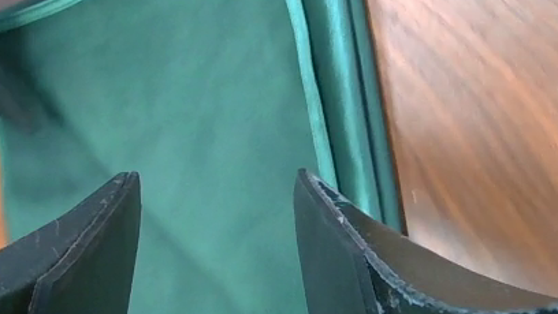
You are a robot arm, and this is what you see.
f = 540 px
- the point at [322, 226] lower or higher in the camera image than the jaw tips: lower
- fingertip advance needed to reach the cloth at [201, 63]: 0.094 m
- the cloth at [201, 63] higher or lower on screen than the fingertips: higher
